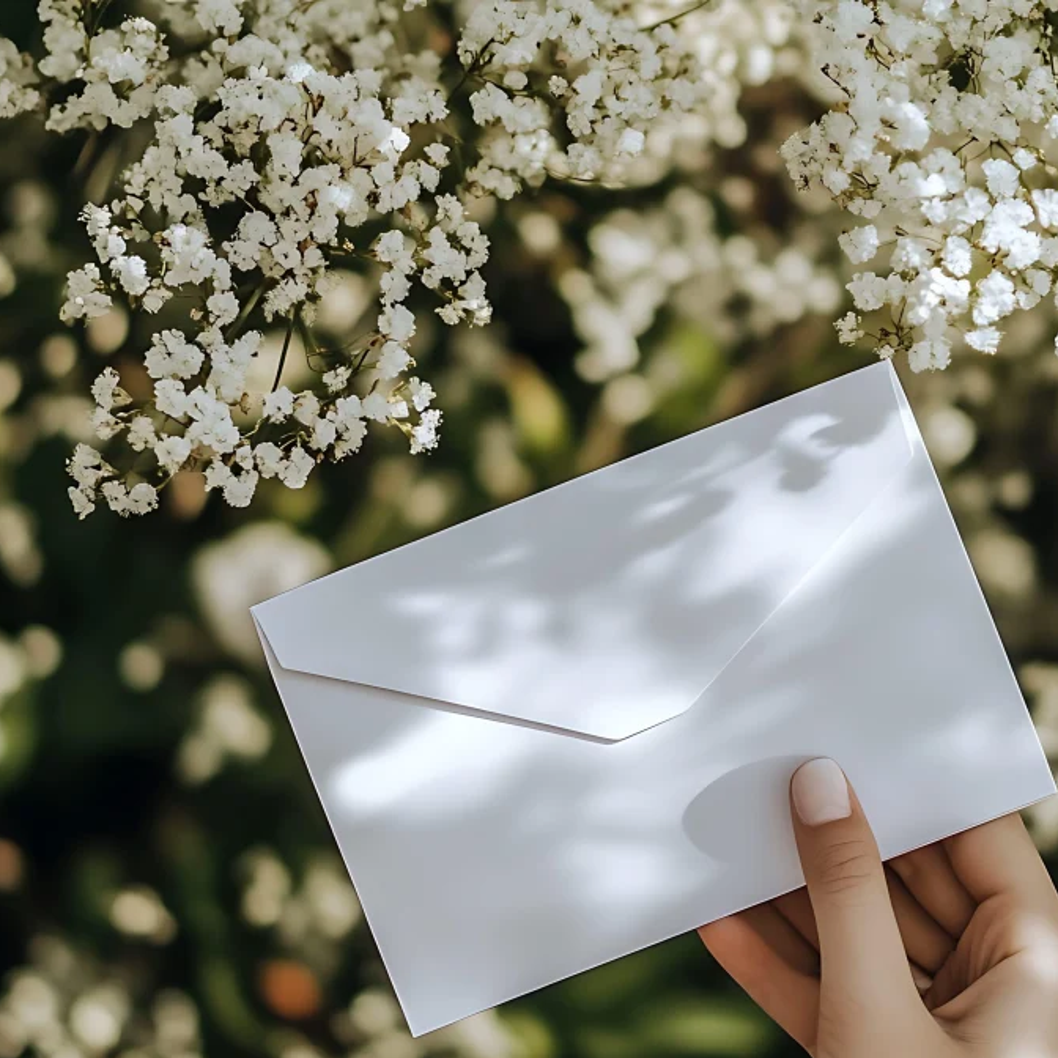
> Determine the length of the white envelope. Measure in inches. Tell me briefly.
Tip to tip, the white envelope measures about 6.6 in.
